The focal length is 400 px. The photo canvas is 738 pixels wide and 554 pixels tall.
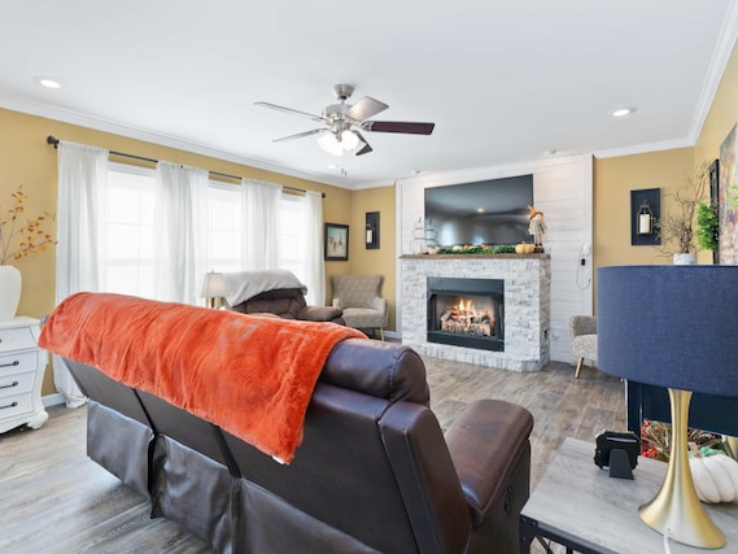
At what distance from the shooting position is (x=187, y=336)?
137 cm

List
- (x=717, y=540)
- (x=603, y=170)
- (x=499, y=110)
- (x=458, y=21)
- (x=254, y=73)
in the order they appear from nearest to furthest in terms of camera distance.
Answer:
1. (x=717, y=540)
2. (x=458, y=21)
3. (x=254, y=73)
4. (x=499, y=110)
5. (x=603, y=170)

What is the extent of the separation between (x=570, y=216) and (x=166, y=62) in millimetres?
4579

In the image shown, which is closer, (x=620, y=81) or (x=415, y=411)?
(x=415, y=411)

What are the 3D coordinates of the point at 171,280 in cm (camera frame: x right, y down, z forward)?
(-212, 4, 417)

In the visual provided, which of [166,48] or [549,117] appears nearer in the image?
[166,48]

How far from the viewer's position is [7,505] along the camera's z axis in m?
2.02

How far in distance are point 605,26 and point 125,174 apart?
412cm

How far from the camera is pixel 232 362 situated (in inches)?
46.6

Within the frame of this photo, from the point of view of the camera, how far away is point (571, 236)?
5034 mm

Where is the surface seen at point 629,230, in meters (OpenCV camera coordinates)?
(2.98, -0.53, 4.71)

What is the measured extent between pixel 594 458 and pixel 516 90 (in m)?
2.75

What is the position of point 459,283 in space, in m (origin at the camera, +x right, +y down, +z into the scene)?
(1.22, 0.09, 5.46)

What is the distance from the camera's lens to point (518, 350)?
494 centimetres

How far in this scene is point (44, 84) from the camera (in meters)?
2.88

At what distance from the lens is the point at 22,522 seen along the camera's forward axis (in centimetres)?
190

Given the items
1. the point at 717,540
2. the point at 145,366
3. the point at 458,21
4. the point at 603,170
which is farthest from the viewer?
the point at 603,170

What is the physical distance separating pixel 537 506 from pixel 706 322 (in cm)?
62

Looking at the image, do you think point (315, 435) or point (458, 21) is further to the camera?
point (458, 21)

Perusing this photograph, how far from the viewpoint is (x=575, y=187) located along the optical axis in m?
4.99

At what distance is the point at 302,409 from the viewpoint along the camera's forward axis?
102 cm

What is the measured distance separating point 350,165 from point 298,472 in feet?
15.5

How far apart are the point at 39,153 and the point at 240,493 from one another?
3518 millimetres
